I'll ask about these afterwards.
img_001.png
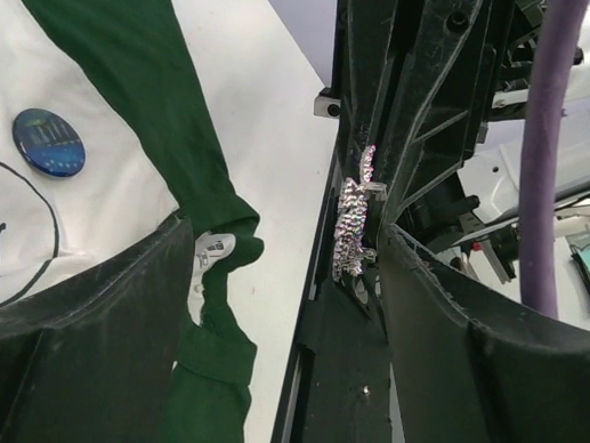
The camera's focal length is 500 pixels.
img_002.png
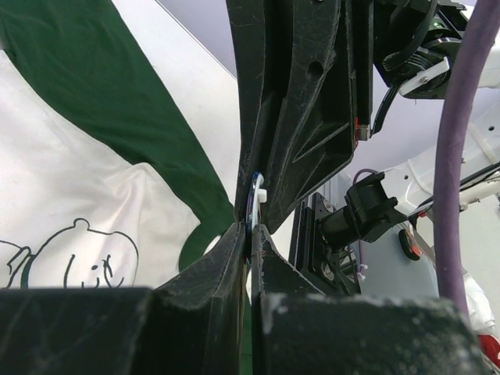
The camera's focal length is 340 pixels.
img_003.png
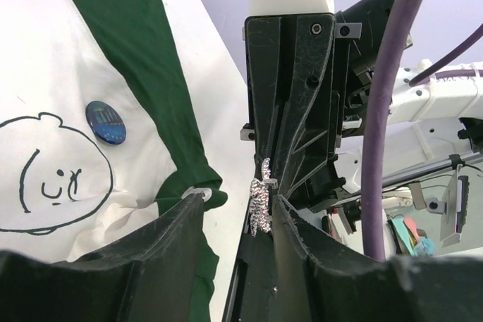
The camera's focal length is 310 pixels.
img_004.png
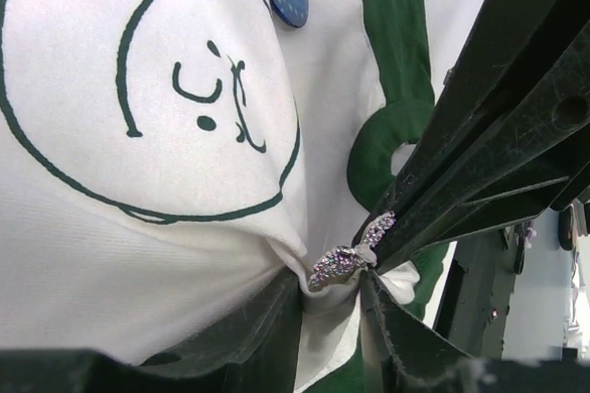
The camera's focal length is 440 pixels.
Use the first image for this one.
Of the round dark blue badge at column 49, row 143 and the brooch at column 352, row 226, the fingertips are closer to the brooch.
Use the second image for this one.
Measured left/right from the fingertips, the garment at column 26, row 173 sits 20.0 centimeters to the left.
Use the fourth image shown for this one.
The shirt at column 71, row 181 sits 8.1 centimeters from the gripper's fingertips.
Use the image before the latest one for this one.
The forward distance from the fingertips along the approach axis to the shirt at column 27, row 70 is 11.5 centimeters.
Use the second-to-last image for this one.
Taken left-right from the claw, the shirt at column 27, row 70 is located 16.1 centimeters to the left.
